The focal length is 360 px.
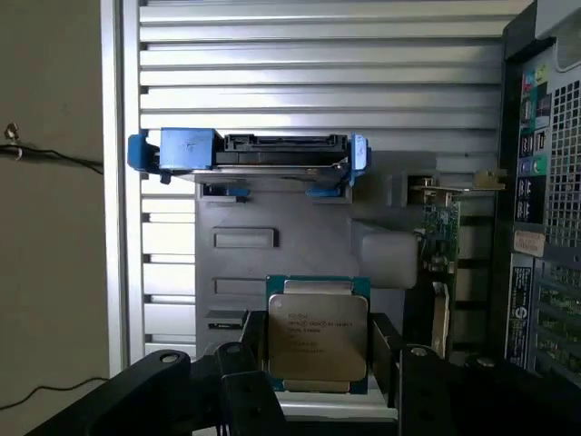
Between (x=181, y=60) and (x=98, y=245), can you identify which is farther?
(x=98, y=245)

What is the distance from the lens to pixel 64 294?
1.20 metres

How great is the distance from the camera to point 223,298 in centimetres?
32.0

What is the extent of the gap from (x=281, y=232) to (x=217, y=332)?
4.09 inches

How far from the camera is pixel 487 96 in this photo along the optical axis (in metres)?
0.31

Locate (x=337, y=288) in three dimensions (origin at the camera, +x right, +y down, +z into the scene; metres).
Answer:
(0.019, 0.026, 0.141)

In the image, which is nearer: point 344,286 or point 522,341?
point 344,286

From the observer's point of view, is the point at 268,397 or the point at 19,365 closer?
the point at 268,397

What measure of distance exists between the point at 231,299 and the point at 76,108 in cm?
113.9

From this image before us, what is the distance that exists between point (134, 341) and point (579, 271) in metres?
0.36

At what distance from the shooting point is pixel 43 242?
3.919ft

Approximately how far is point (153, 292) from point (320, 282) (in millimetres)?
242

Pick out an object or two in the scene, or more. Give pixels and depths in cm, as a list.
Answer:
- cpu [318,330]: 13.6 cm

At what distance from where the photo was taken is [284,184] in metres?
0.31

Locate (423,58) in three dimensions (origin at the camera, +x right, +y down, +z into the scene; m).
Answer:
(0.116, -0.142, 0.309)

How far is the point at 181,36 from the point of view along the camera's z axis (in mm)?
320

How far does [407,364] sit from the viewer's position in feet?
0.31

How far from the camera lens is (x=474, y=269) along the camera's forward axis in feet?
1.05
